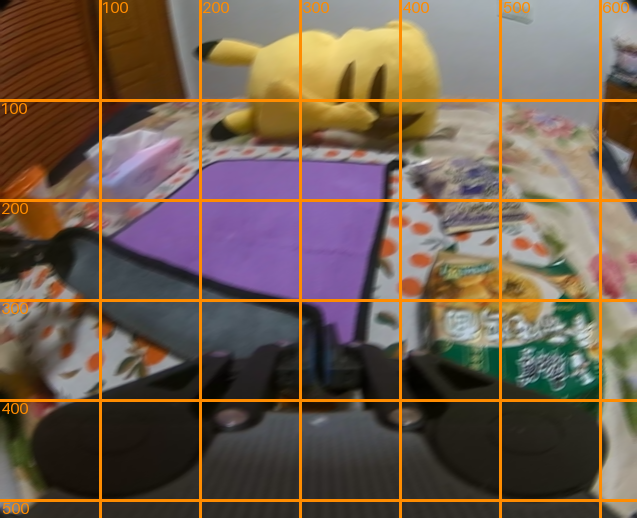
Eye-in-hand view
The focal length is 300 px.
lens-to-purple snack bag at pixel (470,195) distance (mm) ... 281
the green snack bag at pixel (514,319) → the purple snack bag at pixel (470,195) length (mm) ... 170
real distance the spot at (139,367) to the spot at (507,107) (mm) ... 935
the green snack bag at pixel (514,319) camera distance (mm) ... 155
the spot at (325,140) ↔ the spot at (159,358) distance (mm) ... 452
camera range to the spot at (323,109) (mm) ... 427
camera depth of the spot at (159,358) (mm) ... 195
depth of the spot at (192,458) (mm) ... 41
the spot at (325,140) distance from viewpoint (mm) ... 509
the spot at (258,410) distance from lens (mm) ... 59
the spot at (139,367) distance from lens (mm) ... 188
